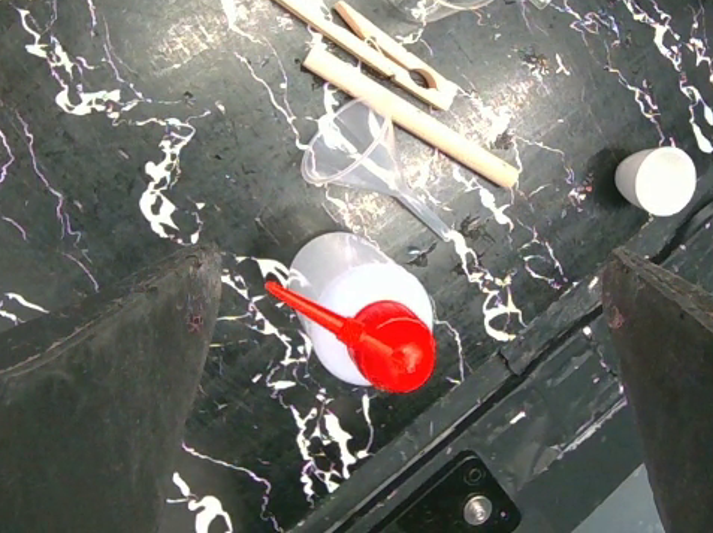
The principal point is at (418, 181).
> From the gripper camera's point of view, where exactly is the white squeeze bottle? Please answer with x, y, z in millimeters using the axes x right, y down, z forward.
(-25, 54, 287)
> What is the camera-relative position of the cup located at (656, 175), in millimeters, with the axes x right, y down, z forward?
(154, -4, 417)
